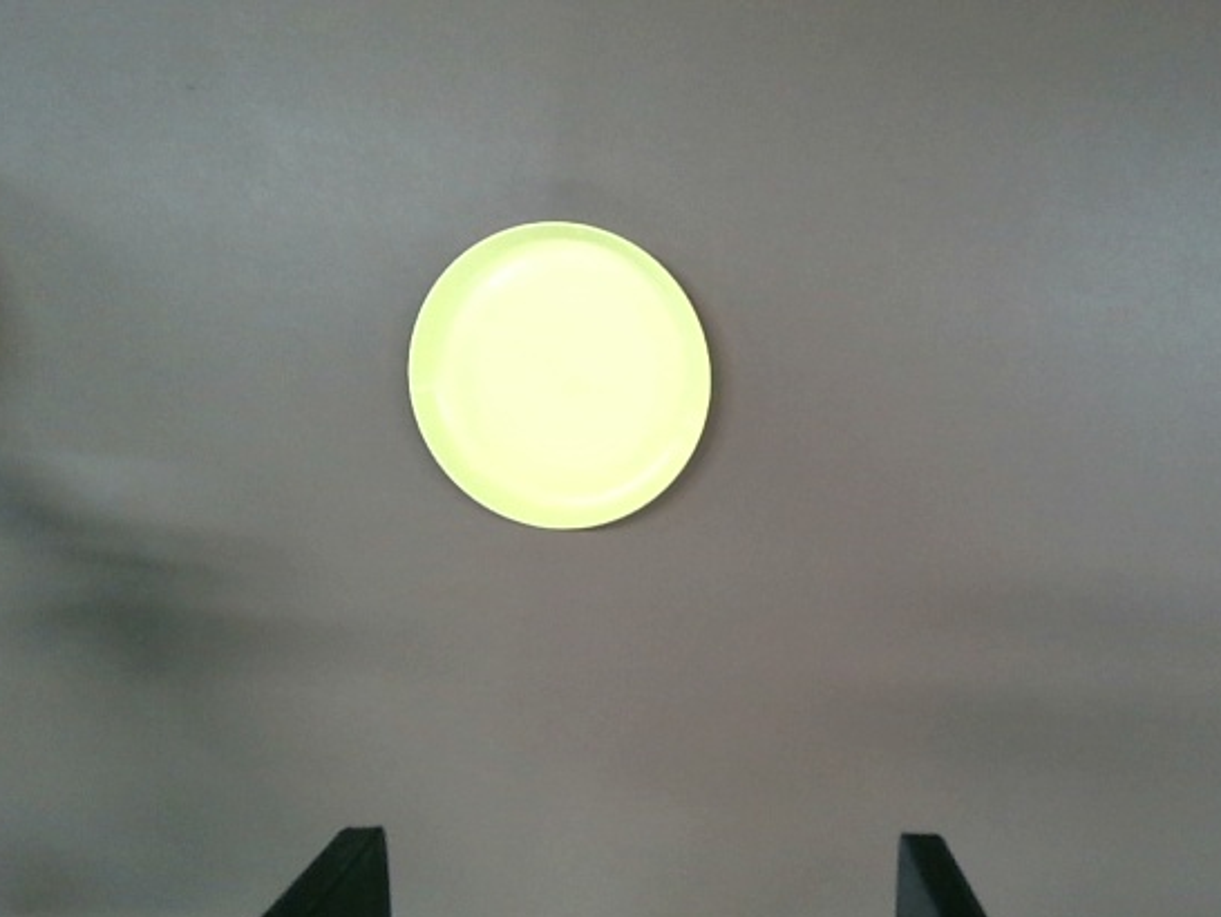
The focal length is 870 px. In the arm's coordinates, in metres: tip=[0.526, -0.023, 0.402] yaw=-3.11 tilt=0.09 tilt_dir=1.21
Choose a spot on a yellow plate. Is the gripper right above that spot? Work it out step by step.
Yellow plate: at (557, 370)
Where the gripper would land: (707, 512)
Offset right in the image ≈ -0.092 m
Offset up in the image ≈ 0.091 m
Image right, in the arm's axes = (cos(yaw), sin(yaw)) = (cos(-3.11), sin(-3.11)) = (-1.000, -0.032)
Image up, in the arm's axes = (-sin(yaw), cos(yaw)) = (0.032, -1.000)
Move = offset right × image right + offset up × image up = -0.092 × (-1.000, -0.032) + 0.091 × (0.032, -1.000) = (0.095, -0.088) m
New position = tip + move = (0.526, -0.023) + (0.095, -0.088) = (0.621, -0.111) m
Distance to move = √(0.095² + (-0.088)²) = 0.129 m
Lined up (within 0.02 m)? 0.129 ≥ 0.02, so no
